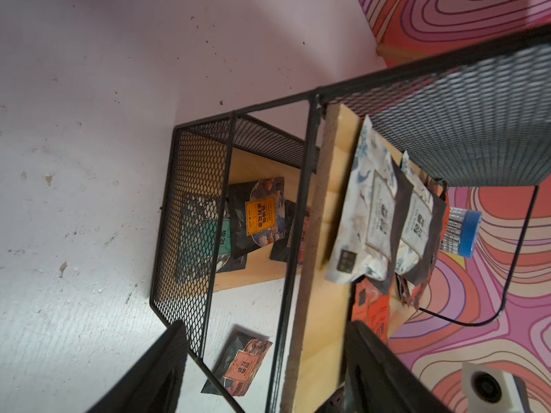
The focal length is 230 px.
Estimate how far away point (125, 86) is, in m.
0.183
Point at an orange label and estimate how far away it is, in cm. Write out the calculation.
Location: (261, 212)
Endpoints: (259, 199), (262, 230)
Span in pixels = sqrt((262 - 259)^2 + (230 - 199)^2) = 31 px
Real span: about 3.6 cm
Depth = focal length * real span / span in pixels = 230 * 3.6 / 31 = 26.7 cm
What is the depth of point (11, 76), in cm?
14.2
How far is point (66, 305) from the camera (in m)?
0.176
